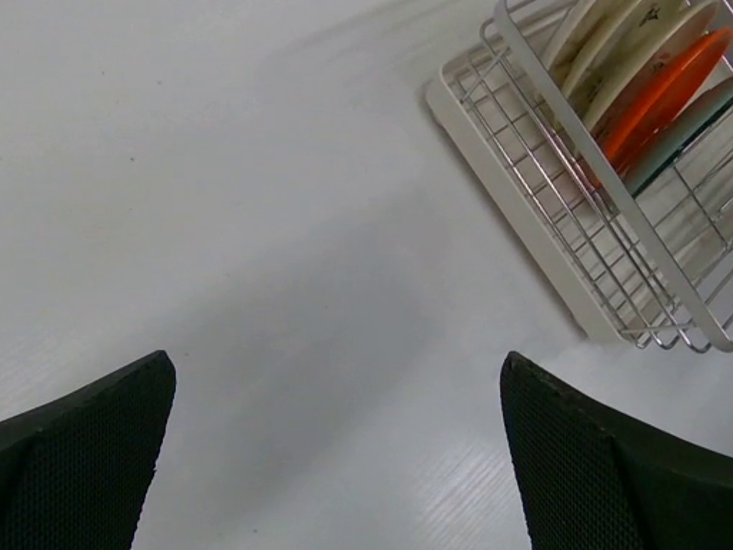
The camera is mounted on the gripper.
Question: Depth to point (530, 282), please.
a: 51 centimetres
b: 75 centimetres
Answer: a

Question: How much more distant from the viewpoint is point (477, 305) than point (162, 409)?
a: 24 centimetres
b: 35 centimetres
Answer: b

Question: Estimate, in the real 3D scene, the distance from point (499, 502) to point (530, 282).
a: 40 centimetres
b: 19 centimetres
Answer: b

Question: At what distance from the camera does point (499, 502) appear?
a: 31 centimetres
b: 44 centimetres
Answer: b

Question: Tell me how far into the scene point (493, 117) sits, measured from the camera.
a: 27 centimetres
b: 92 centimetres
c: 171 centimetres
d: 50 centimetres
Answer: d

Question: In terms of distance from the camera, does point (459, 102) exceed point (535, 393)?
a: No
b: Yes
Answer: b

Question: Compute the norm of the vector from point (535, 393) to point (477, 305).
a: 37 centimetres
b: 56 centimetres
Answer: a

